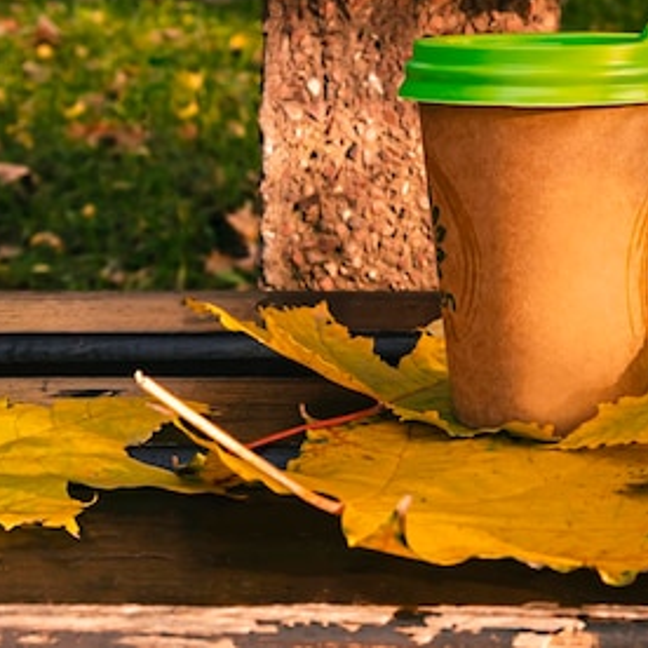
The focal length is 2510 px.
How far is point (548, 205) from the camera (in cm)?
73.1
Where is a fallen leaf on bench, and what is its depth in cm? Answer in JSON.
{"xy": [520, 501], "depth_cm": 68.4}
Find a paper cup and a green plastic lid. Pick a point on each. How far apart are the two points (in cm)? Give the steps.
Paper cup: at (548, 214), depth ≈ 73.1 cm
Green plastic lid: at (552, 69), depth ≈ 71.7 cm
Gap across the image ≈ 4.2 cm
Depth gap = 73.1 - 71.7 = 1.4 cm
Straight-line distance = √(gap across the image² + depth gap²) = √(4.2² + 1.4²) = 4.4 cm
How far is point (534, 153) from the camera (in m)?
0.728
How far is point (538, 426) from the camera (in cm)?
74.0
